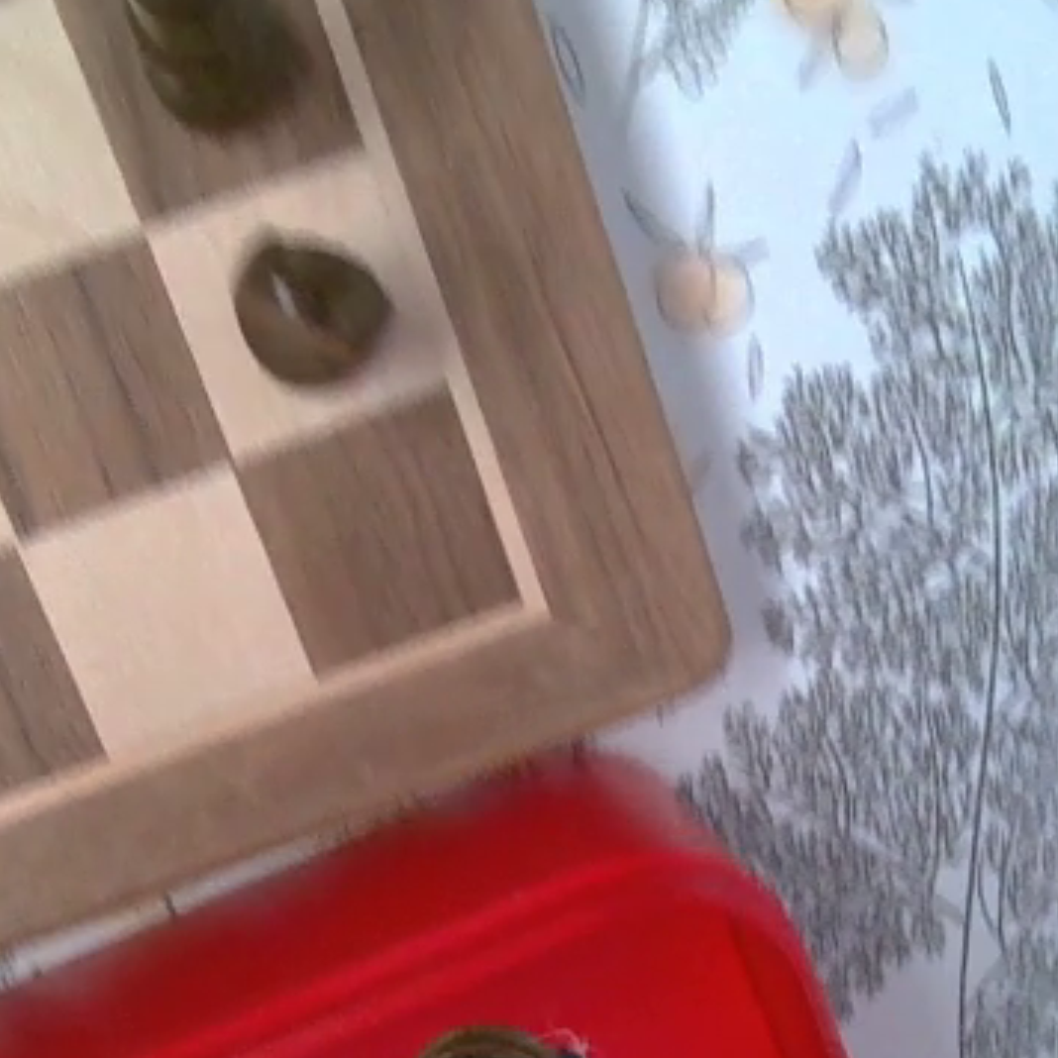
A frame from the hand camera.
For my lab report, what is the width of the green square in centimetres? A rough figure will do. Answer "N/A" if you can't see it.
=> N/A
